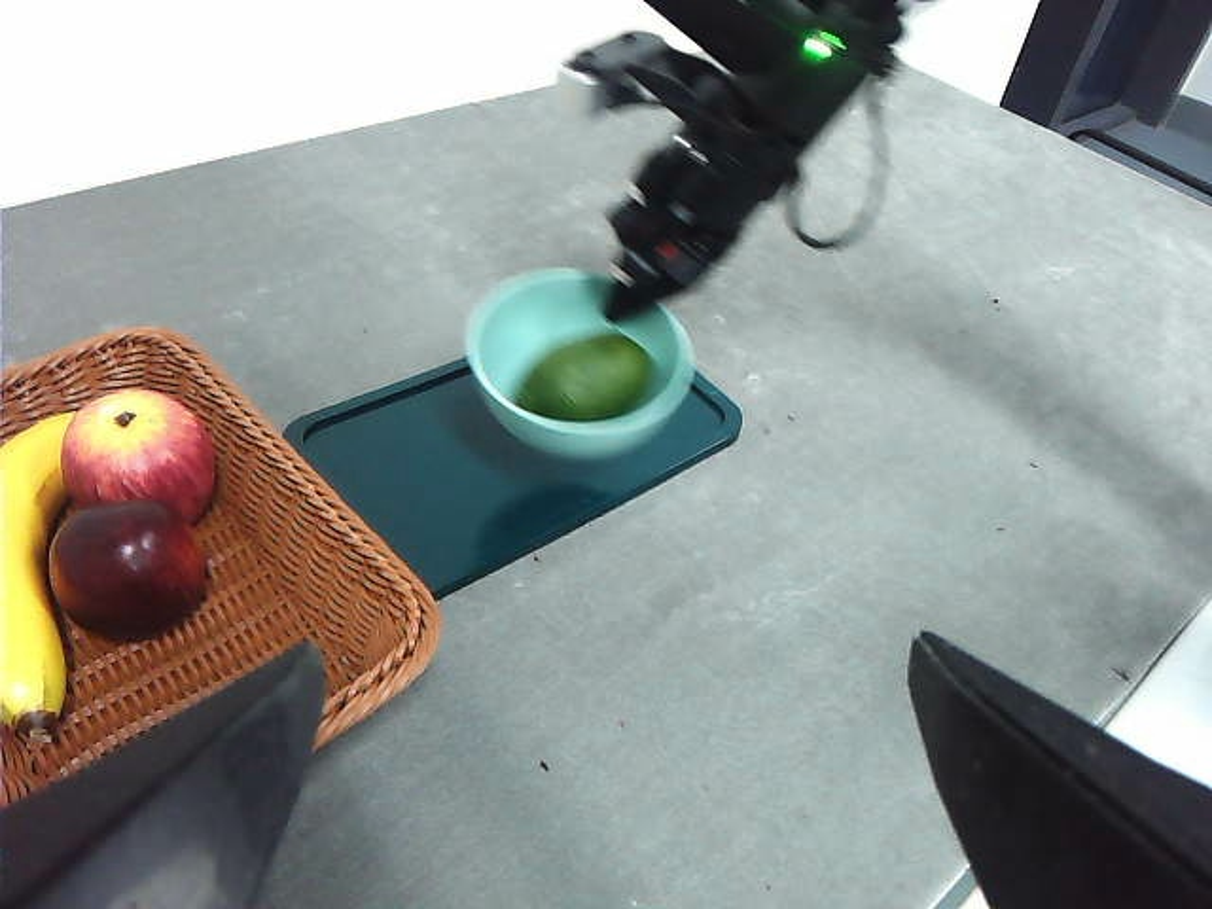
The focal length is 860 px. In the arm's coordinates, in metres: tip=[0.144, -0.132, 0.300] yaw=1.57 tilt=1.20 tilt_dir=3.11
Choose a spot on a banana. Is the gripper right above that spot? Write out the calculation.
Banana: pixel (23, 569)
Spot straight below the gripper: below the picture
Error right in the picture: about -0.260 m
Error up in the picture: about 0.189 m
Picture right, in the arm's axes = (cos(yaw), sin(yaw)) = (cos(1.57), sin(1.57)) = (0.001, 1.000)
Picture up, in the arm's axes = (-sin(yaw), cos(yaw)) = (-1.000, 0.001)
Move = error right * picture right + error up * picture up = -0.260 * (0.001, 1.000) + 0.189 * (-1.000, 0.001) = (-0.189, -0.260) m
Goal = tip + move = (0.144, -0.132) + (-0.189, -0.260) = (-0.045, -0.392) m
Distance to move = sqrt((-0.189)^2 + (-0.260)^2) = 0.321 m
Lined up (within 0.02 m)? 0.321 >= 0.02, so no
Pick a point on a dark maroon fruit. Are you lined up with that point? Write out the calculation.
Dark maroon fruit: pixel (125, 567)
Spot straight below the gripper: below the picture
Error right in the picture: about -0.206 m
Error up in the picture: about 0.182 m
Picture right, in the arm's axes = (cos(yaw), sin(yaw)) = (cos(1.57), sin(1.57)) = (0.001, 1.000)
Picture up, in the arm's axes = (-sin(yaw), cos(yaw)) = (-1.000, 0.001)
Move = error right * picture right + error up * picture up = -0.206 * (0.001, 1.000) + 0.182 * (-1.000, 0.001) = (-0.182, -0.206) m
Goal = tip + move = (0.144, -0.132) + (-0.182, -0.206) = (-0.038, -0.338) m
Distance to move = sqrt((-0.182)^2 + (-0.206)^2) = 0.275 m
Lined up (within 0.02 m)? 0.275 >= 0.02, so no
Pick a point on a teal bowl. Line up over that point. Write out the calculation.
Teal bowl: pixel (569, 421)
Spot straight below the gripper: below the picture
Error right in the picture: about -0.015 m
Error up in the picture: about 0.311 m
Picture right, in the arm's axes = (cos(yaw), sin(yaw)) = (cos(1.57), sin(1.57)) = (0.001, 1.000)
Picture up, in the arm's axes = (-sin(yaw), cos(yaw)) = (-1.000, 0.001)
Move = error right * picture right + error up * picture up = -0.015 * (0.001, 1.000) + 0.311 * (-1.000, 0.001) = (-0.311, -0.015) m
Goal = tip + move = (0.144, -0.132) + (-0.311, -0.015) = (-0.167, -0.147) m
Distance to move = sqrt((-0.311)^2 + (-0.015)^2) = 0.311 m
Lined up to begin with (within 0.02 m)? 0.311 >= 0.02, so no
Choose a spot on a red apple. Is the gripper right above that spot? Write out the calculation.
Red apple: pixel (137, 451)
Spot straight below the gripper: below the picture
Error right in the picture: about -0.220 m
Error up in the picture: about 0.240 m
Picture right, in the arm's axes = (cos(yaw), sin(yaw)) = (cos(1.57), sin(1.57)) = (0.001, 1.000)
Picture up, in the arm's axes = (-sin(yaw), cos(yaw)) = (-1.000, 0.001)
Move = error right * picture right + error up * picture up = -0.220 * (0.001, 1.000) + 0.240 * (-1.000, 0.001) = (-0.240, -0.220) m
Goal = tip + move = (0.144, -0.132) + (-0.240, -0.220) = (-0.096, -0.352) m
Distance to move = sqrt((-0.240)^2 + (-0.220)^2) = 0.326 m
Lined up (within 0.02 m)? 0.326 >= 0.02, so no
